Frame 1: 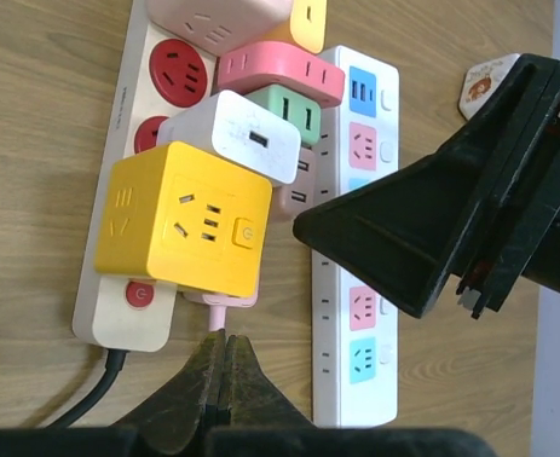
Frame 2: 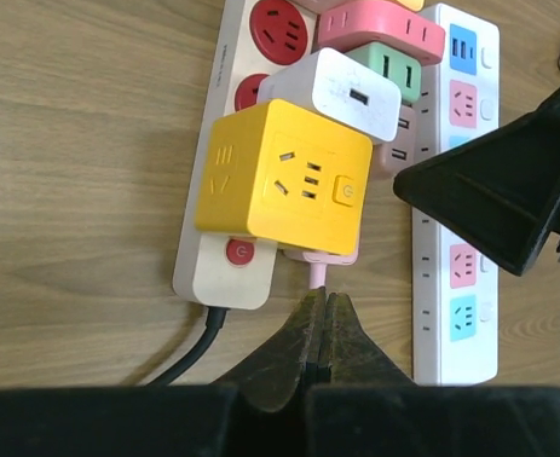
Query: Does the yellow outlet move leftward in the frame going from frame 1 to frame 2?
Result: no
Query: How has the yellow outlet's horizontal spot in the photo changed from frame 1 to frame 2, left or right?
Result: right
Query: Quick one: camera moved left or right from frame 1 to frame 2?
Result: left
